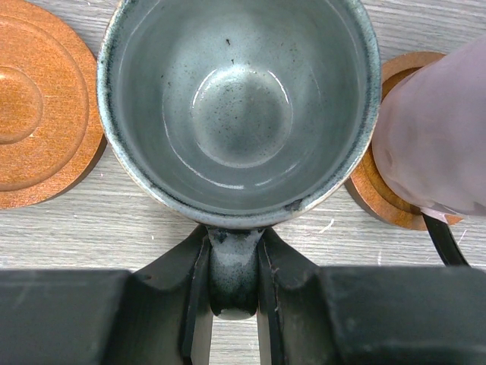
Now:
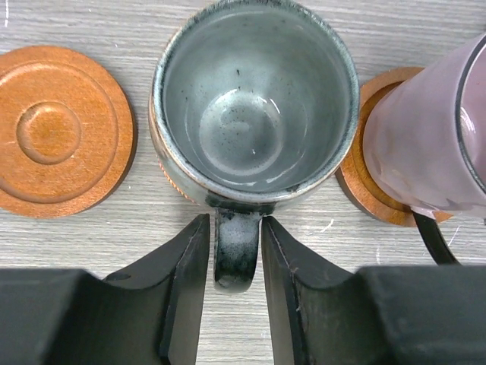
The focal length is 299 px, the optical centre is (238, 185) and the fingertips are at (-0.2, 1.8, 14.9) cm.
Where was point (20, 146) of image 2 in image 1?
out of view
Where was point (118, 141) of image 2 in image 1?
[88, 120]
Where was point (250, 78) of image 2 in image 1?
[245, 47]
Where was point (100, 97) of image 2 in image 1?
[67, 65]
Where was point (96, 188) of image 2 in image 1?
[60, 175]
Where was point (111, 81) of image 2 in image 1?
[81, 46]
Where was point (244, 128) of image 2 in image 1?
[244, 109]
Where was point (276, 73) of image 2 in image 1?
[274, 37]
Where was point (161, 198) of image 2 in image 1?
[139, 189]
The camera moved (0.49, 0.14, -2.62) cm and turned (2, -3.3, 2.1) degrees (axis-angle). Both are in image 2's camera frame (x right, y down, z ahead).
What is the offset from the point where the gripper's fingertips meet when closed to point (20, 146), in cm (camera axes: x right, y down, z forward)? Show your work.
Same point in image 1: out of view, so can't triangulate
Estimated depth ≈ 19.0 cm
Right of the camera = (x − centre x) × depth ÷ focal length = (20 − 238) × 19.0 ÷ 299 = -13.9 cm
Down from the camera = (y − centre y) × depth ÷ focal length = (146 − 185) × 19.0 ÷ 299 = -2.5 cm
From the fingertips = (right, down, depth) − fingertips = (-13.9, -2.5, 19.0) − (-0.2, 1.8, 14.9) = (-13.7, -4.3, 4.1) cm
If I closed now, would that point be between the fingertips? no
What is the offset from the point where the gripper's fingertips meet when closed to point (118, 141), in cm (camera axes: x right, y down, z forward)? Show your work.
Same point in image 1: (88, 120)
Lens distortion: small
Without the rotation = (88, 120) rotated by (-2, 3.3, -2.1) degrees = (108, 137)
Parallax in x = 108 − 118 = -10 px
Pixels from centre = 108 − 238 = -130 px
Depth = (focal length × move right − pixels from centre × move ahead) ÷ parallax = (299 × 0.49 − (-130) × (-2.62)) ÷ (-10) = (146.51 − 340.6) ÷ (-10) = -194.09 ÷ (-10) = 19.4 cm
Right of the camera = (x − centre x) × depth ÷ focal length = (118 − 238) × 19.4 ÷ 299 = -7.8 cm
Down from the camera = (y − centre y) × depth ÷ focal length = (141 − 185) × 19.4 ÷ 299 = -2.9 cm
From the fingertips = (right, down, depth) − fingertips = (-7.8, -2.9, 19.4) − (-0.2, 1.8, 14.9) = (-7.6, -4.7, 4.5) cm
If I closed now, would that point be between the fingertips? no
